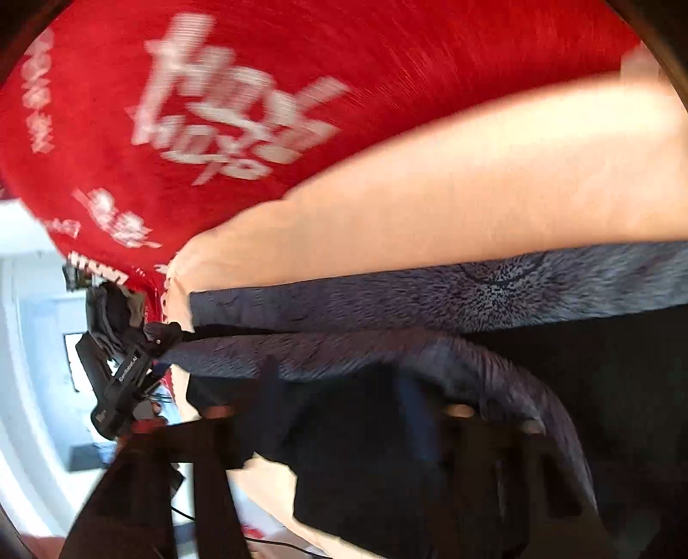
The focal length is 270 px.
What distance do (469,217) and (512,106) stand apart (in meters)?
0.068

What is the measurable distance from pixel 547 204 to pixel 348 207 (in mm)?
121

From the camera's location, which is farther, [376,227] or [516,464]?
[376,227]

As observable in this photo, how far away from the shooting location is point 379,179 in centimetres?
14.8

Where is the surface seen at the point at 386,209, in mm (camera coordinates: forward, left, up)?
(147, -28, 50)

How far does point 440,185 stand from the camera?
12.2cm

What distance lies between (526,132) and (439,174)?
55 mm

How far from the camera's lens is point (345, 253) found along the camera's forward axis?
17.2 centimetres

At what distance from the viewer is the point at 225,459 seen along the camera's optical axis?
0.057m

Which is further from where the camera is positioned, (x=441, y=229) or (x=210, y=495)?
(x=441, y=229)

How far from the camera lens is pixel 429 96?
0.375 feet

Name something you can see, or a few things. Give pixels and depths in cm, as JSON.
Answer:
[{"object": "pants", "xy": [430, 296], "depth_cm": 12.5}]

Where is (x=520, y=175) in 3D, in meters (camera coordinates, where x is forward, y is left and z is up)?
(0.091, -0.083, 0.055)

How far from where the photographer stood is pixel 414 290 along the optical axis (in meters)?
0.131

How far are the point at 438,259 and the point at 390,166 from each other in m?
0.064

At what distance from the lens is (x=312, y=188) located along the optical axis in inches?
7.32

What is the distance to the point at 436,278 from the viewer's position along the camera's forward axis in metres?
0.124

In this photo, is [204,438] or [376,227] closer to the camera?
[204,438]
